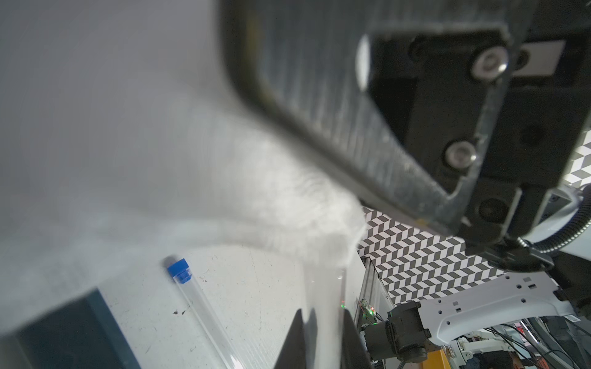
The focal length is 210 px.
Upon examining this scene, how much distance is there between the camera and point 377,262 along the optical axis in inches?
27.58

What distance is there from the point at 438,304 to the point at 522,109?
0.39m

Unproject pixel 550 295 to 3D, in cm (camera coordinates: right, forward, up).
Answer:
(33.1, 28.4, -12.8)

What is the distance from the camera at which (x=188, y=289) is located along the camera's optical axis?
20.6 centimetres

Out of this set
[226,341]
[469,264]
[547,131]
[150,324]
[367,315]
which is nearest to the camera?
[547,131]

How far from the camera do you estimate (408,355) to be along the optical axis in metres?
0.36

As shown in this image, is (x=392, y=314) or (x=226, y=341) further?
(x=392, y=314)

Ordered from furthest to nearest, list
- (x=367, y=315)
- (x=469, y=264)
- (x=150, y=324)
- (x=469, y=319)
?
(x=469, y=264)
(x=367, y=315)
(x=469, y=319)
(x=150, y=324)

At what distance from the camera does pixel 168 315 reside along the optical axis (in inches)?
7.23

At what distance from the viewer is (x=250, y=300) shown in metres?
0.26

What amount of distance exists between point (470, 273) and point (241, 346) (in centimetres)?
66.6

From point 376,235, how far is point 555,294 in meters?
0.42

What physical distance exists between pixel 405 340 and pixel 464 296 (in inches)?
4.94

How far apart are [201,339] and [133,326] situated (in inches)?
2.35

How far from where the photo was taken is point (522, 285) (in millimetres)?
306

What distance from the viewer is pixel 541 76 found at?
0.07 m

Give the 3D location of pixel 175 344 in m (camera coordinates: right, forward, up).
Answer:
(-0.119, 0.179, -0.121)

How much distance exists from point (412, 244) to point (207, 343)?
2.014 feet

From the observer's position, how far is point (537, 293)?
29.2cm

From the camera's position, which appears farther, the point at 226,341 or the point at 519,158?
the point at 226,341

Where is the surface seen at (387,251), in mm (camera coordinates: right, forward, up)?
(249, 683, -169)

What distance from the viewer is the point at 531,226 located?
74 mm
